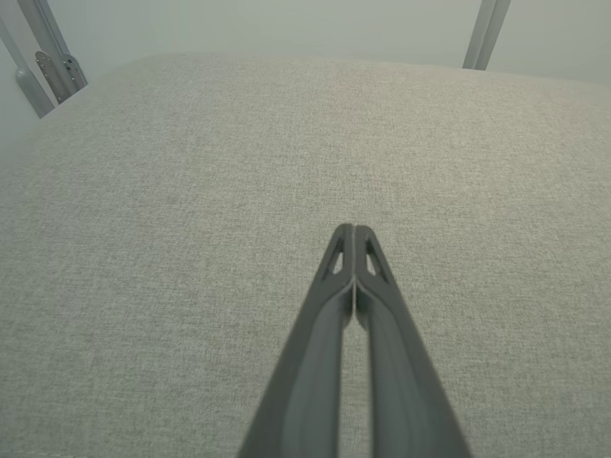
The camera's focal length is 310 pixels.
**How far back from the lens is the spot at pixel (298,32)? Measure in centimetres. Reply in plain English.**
It's 66.4cm away.

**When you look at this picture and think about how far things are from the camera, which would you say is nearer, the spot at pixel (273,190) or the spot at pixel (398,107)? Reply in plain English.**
The spot at pixel (273,190), it seems.

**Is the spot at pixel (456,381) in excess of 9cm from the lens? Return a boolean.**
true

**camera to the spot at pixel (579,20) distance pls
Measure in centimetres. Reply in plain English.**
It's roughly 56.6cm from the lens.

